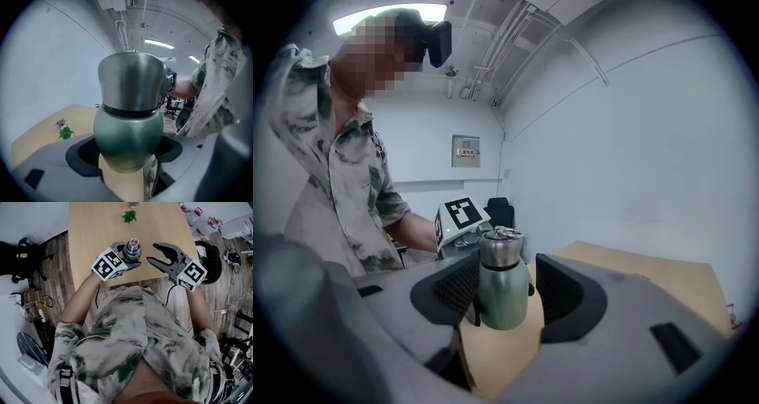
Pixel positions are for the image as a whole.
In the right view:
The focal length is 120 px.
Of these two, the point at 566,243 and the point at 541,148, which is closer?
the point at 566,243

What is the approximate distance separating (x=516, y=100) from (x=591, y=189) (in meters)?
1.93

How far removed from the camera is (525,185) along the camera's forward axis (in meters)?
1.75

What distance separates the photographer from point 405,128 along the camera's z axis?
1458 millimetres

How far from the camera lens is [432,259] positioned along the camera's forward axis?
179.1 cm

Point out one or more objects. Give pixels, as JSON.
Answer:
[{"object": "cup", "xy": [501, 288]}]

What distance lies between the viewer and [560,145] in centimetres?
114.0

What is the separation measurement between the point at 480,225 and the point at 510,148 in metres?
2.07

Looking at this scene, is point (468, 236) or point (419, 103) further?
point (419, 103)

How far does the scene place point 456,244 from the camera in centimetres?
17.1

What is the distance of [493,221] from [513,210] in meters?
0.40

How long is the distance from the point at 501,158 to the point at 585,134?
5.114 ft

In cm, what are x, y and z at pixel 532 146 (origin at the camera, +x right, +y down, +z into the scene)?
(34.4, -71.8, 154.1)

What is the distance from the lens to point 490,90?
5.811 ft

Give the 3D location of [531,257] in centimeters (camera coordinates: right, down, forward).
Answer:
(37.0, 87.3, 169.0)

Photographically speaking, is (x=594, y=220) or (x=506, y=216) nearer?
(x=594, y=220)

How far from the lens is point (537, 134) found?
1.42m

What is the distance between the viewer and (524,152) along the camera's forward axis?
5.588ft
